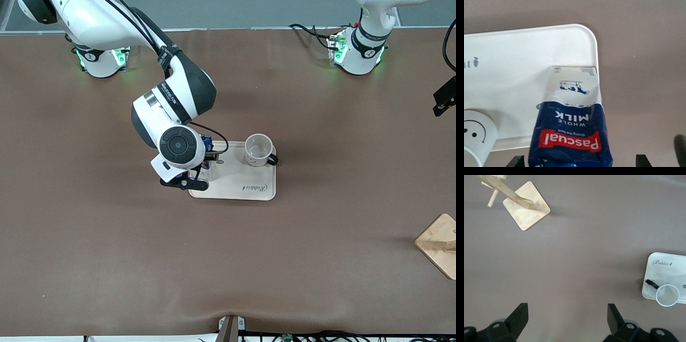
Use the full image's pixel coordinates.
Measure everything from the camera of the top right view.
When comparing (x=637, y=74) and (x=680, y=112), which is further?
(x=680, y=112)

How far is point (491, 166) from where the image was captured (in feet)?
1.36

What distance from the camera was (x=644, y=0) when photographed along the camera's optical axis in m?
0.28

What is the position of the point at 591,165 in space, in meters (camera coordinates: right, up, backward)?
(0.012, -0.062, -0.140)

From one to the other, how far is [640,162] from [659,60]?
9.39 inches

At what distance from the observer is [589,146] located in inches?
6.16

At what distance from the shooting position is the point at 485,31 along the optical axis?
0.30m

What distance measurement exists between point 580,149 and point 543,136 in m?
0.03

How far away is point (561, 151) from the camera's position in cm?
15.0

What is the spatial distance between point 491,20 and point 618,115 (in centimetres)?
27.2

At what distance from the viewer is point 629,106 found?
360mm

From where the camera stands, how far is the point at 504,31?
0.965 feet

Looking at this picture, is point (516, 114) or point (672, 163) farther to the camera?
point (672, 163)

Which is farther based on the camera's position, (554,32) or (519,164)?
(554,32)

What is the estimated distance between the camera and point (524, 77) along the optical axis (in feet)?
1.07

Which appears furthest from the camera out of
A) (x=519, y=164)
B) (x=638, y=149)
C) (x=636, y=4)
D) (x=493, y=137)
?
(x=638, y=149)

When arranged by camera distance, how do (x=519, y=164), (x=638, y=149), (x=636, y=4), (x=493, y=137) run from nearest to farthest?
(x=519, y=164) < (x=636, y=4) < (x=493, y=137) < (x=638, y=149)

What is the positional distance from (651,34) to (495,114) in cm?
31.1

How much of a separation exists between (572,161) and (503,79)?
0.23 m

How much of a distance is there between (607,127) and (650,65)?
5.91 inches

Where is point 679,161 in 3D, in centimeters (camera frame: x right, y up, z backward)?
(6.3, -4.7, -10.6)

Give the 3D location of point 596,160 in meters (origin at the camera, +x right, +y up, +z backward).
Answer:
(0.017, -0.059, -0.142)

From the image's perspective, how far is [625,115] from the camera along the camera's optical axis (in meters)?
0.37
